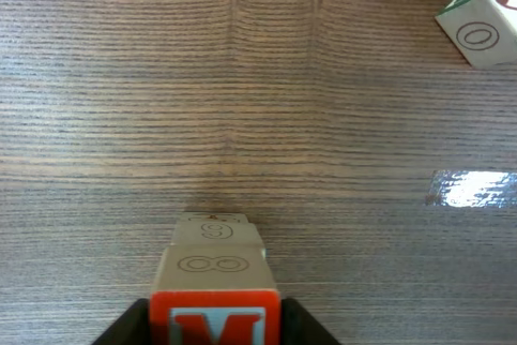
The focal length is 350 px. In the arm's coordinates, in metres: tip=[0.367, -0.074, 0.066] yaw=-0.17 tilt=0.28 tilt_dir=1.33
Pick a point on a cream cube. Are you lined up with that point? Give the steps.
Cream cube: pixel (500, 30)
Where the gripper would land: (215, 316)
Error right in the image ≈ 0.106 m
Error up in the image ≈ 0.089 m
Image right, in the arm's axes = (cos(yaw), sin(yaw)) = (cos(-0.17), sin(-0.17)) = (0.986, -0.169)
Image up, in the arm's axes = (-sin(yaw), cos(yaw)) = (0.169, 0.986)
Move = error right × image right + error up × image up = 0.106 × (0.986, -0.169) + 0.089 × (0.169, 0.986) = (0.120, 0.070) m
Target = tip + move = (0.367, -0.074) + (0.120, 0.070) = (0.487, -0.004) m
Length of the move = √(0.120² + 0.070²) = 0.139 m
Lined up (within 0.02 m)? 0.139 ≥ 0.02, so no
